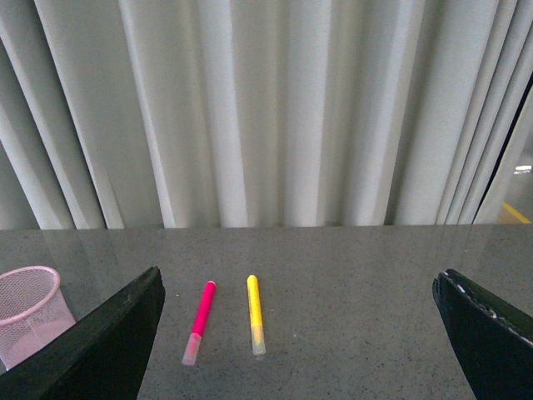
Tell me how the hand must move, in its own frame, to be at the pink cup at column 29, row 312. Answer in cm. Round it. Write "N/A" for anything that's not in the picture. Left by 25 cm, down by 20 cm, forward by 16 cm
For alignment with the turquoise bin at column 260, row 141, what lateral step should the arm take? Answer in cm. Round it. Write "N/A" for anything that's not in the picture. N/A
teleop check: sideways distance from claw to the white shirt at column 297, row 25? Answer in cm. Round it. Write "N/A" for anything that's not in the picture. N/A
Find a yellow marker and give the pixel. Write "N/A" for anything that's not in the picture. column 256, row 315
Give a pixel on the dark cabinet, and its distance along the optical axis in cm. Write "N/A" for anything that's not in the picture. N/A
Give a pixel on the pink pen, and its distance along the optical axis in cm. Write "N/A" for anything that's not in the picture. column 201, row 320, 45 cm
